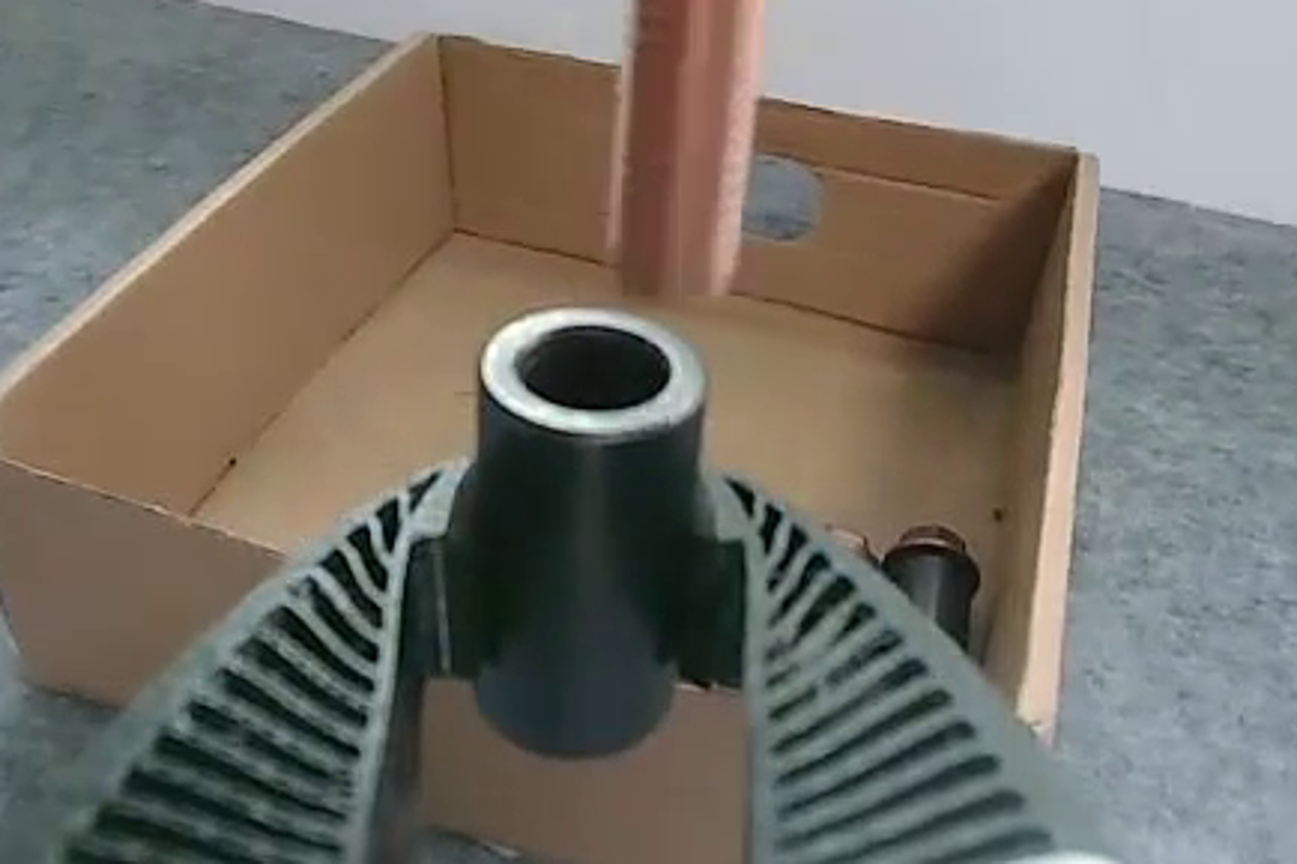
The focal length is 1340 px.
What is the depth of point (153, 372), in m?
0.270
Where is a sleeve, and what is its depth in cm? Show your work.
Location: (584, 638)
Edges: (590, 309), (590, 757)
Size in pixels = 757 − 309 = 448 px
Real size ≈ 4.0 cm
Distance from the camera = focal length × real size / size in pixels = 1340 × 4.0 / 448 = 12.0 cm
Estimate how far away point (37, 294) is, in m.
0.387
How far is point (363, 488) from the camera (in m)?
0.302
